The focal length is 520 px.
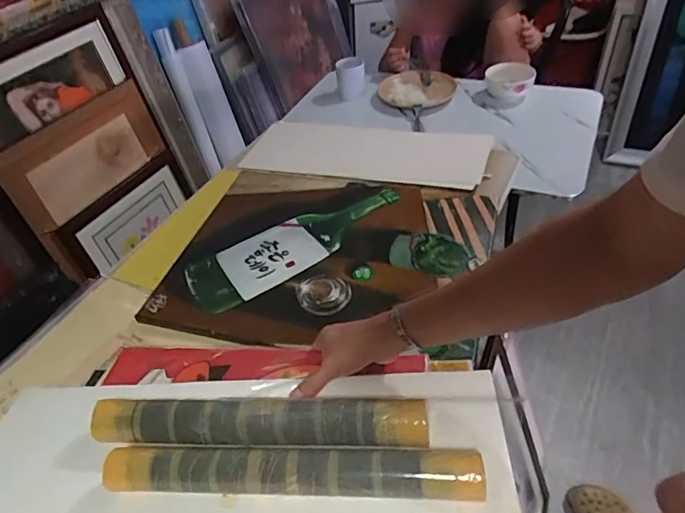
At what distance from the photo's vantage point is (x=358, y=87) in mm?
1534

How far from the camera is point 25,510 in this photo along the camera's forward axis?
0.523 meters

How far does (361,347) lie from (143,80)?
4.644 ft

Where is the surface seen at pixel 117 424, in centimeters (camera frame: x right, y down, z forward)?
(-24.9, 18.5, 55.9)

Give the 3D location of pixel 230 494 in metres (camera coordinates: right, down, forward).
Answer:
(-0.110, 0.234, 0.505)

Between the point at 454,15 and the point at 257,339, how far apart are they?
139.5 centimetres

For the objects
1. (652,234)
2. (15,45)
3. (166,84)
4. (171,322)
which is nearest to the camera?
(652,234)

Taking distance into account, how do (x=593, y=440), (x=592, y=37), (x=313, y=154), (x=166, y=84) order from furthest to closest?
(x=592, y=37) > (x=166, y=84) > (x=593, y=440) > (x=313, y=154)

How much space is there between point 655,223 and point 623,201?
3.0 cm

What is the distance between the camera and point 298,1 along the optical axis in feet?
7.774

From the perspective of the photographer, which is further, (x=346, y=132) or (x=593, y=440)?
(x=593, y=440)

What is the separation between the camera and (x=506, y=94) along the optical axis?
56.21 inches

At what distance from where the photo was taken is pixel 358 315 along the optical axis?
2.516ft

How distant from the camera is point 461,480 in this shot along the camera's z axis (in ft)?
1.550

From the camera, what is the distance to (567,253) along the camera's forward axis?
472mm

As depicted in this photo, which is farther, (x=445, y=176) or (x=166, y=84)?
(x=166, y=84)

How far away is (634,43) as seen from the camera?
85.40 inches

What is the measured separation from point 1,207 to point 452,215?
3.662 feet

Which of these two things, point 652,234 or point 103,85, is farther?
point 103,85

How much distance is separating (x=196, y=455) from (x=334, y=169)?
77.3cm

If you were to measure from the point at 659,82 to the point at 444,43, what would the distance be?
3.253 ft

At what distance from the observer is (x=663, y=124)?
216.2 centimetres

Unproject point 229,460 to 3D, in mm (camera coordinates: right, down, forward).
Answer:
(-111, 199, 499)
